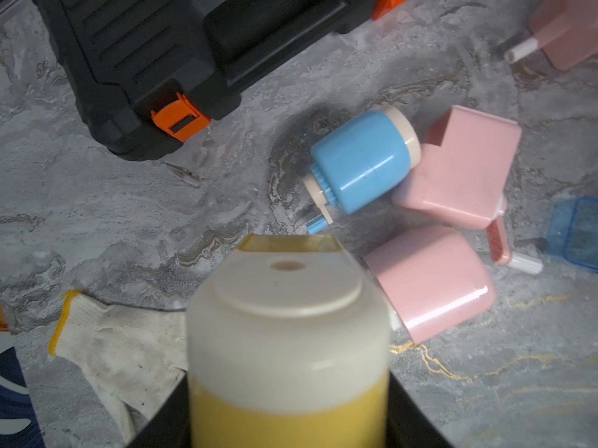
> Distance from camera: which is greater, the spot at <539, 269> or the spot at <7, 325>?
The spot at <7, 325>
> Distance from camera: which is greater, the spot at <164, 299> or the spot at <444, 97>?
The spot at <164, 299>
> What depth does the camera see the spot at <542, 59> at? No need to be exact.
23 cm
